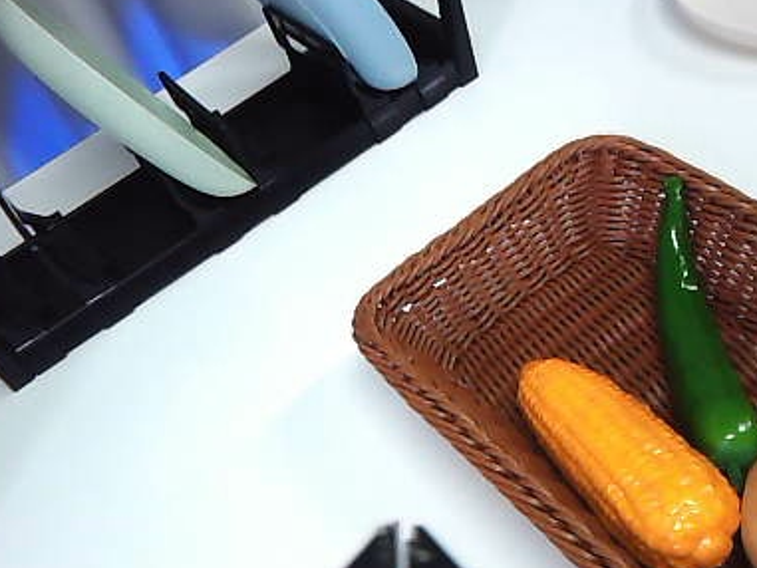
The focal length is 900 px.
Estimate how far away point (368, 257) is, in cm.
59.4
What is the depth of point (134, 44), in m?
0.745
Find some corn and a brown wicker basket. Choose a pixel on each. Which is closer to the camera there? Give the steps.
Corn: at (662, 497), depth ≈ 36.9 cm
Brown wicker basket: at (543, 275), depth ≈ 51.9 cm
Comparison: 36.9 < 51.9
Answer: corn
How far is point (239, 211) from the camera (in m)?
0.627
